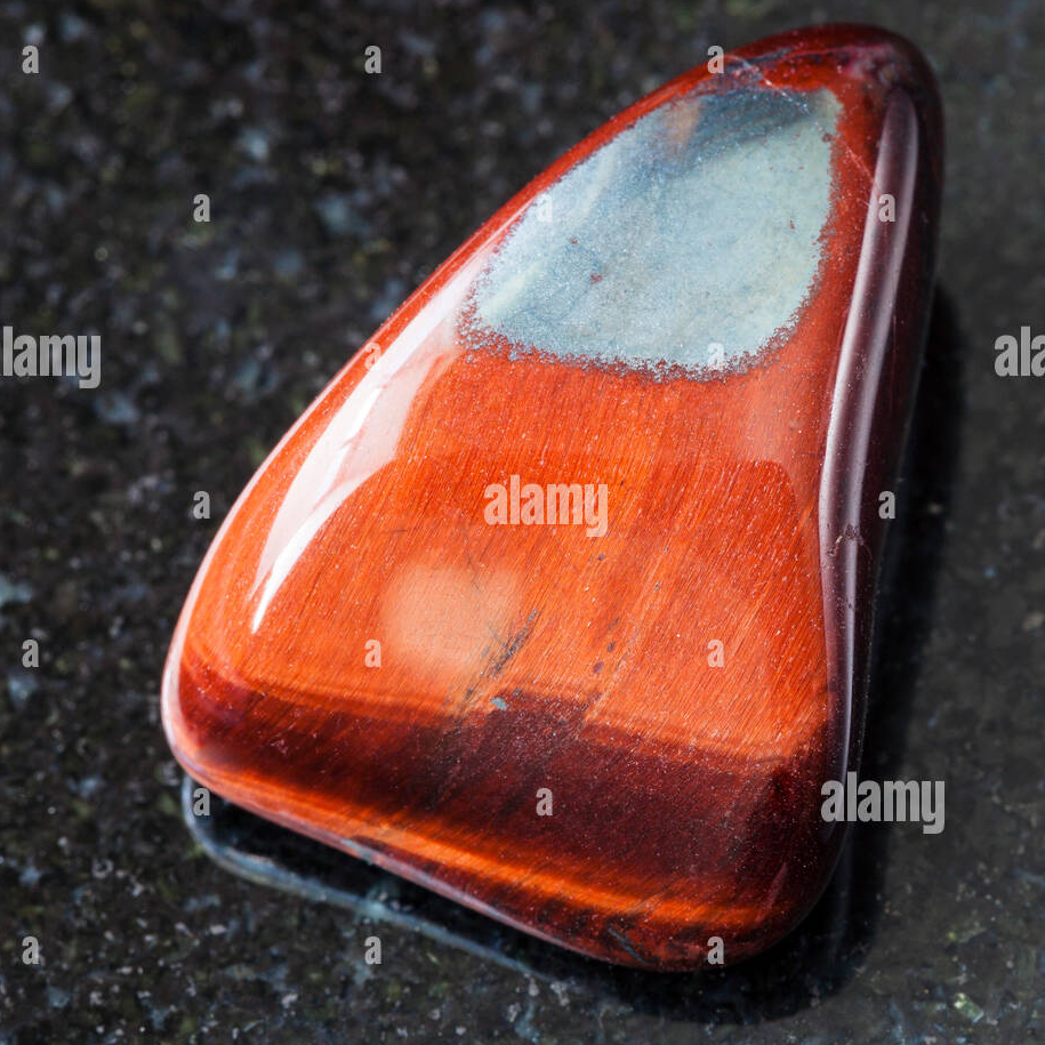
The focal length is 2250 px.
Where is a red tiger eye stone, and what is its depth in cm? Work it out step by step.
Pixel: (601, 524)
Edges: (401, 873), (876, 34)
Apparent span = √((876 - 401)² + (873 - 34)²) = 964 px
True span ≈ 2.6 cm
Distance = focal length · true span / apparent span = 2250 · 2.6 / 964 = 6.1 cm
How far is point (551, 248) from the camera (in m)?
0.06
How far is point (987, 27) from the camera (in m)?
0.07
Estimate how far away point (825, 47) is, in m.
0.06
